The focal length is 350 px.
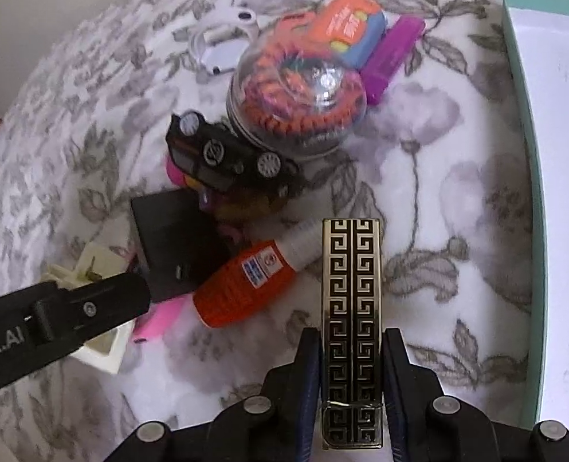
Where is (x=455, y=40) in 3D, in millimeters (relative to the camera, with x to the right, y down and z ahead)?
(105, -127, 186)

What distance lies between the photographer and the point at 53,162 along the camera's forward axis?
33.5 centimetres

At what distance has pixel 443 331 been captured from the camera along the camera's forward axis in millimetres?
136

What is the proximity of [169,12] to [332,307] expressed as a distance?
1.374ft

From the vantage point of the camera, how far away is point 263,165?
145 mm

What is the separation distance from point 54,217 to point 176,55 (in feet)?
0.64

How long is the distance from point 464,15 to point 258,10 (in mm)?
181

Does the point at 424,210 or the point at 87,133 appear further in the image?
the point at 87,133

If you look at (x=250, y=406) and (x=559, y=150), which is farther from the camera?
(x=559, y=150)

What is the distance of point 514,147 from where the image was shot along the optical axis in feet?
0.49

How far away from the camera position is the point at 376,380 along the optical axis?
10.2cm

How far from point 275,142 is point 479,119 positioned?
0.357 feet

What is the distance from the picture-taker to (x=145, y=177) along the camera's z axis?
24.8 centimetres

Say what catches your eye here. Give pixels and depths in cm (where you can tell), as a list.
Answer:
- teal-rimmed white tray (530, 164)
- black-and-gold patterned bar (352, 312): 11.0 cm

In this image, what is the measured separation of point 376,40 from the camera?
198 mm

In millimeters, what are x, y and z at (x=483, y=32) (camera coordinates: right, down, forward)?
(125, -136, 180)

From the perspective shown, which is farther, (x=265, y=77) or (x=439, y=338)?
(x=265, y=77)

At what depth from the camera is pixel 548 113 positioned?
144mm
